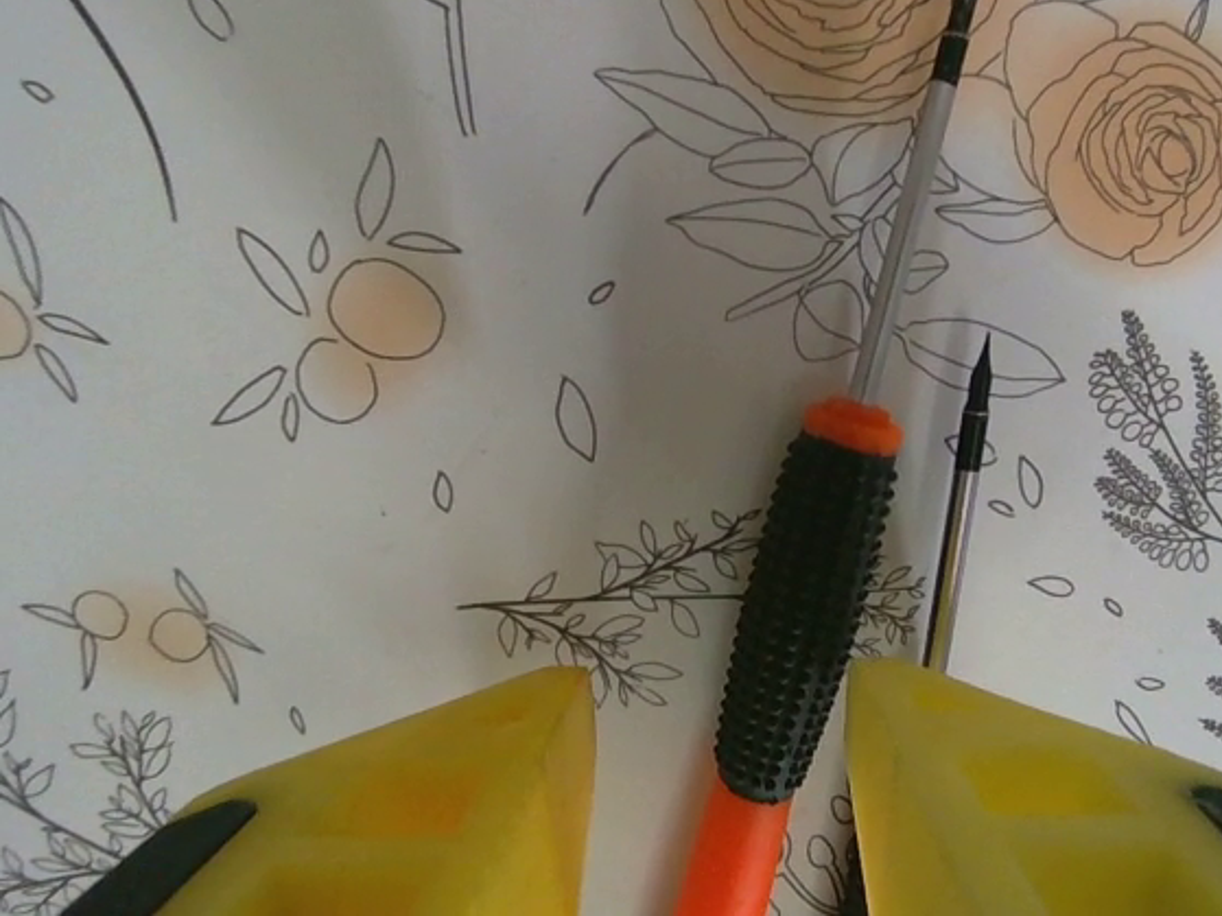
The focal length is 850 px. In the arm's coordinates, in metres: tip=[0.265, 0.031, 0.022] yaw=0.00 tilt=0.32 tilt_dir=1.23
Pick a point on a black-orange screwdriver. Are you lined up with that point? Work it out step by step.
Black-orange screwdriver: at (827, 510)
Where the gripper would land: (719, 689)
Offset right in the image ≈ 0.012 m
Offset up in the image ≈ 0.021 m
Image right, in the arm's axes = (cos(yaw), sin(yaw)) = (cos(0.00), sin(0.00)) = (1.000, 0.000)
Image up, in the arm's axes = (-sin(yaw), cos(yaw)) = (0.000, 1.000)
Move = offset right × image right + offset up × image up = 0.012 × (1.000, 0.000) + 0.021 × (0.000, 1.000) = (0.012, 0.021) m
Target = tip + move = (0.265, 0.031) + (0.012, 0.021) = (0.277, 0.052) m
Length of the move = √(0.012² + 0.021²) = 0.024 m
Lined up (within 0.02 m)? 0.024 ≥ 0.02, so no
